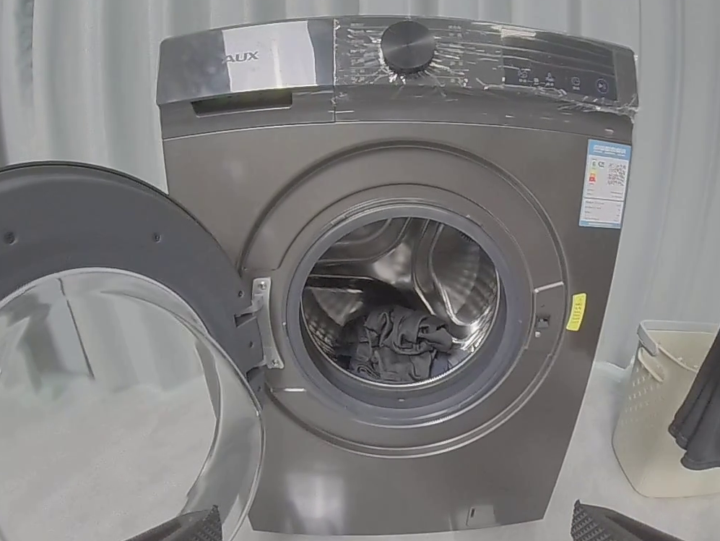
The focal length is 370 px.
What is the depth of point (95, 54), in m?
0.71
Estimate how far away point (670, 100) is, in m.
0.86
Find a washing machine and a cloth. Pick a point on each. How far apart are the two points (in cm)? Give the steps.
Washing machine: pixel (440, 168), depth: about 42.6 cm
Cloth: pixel (391, 342), depth: about 69.1 cm
Offset in the image plane: about 22.7 cm
Depth offset = 69.1 - 42.6 = 26.5 cm
Straight-line distance = sqrt(offset in the image plane^2 + depth offset^2) = sqrt(22.7^2 + 26.5^2) = 34.9 cm
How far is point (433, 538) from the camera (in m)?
0.69
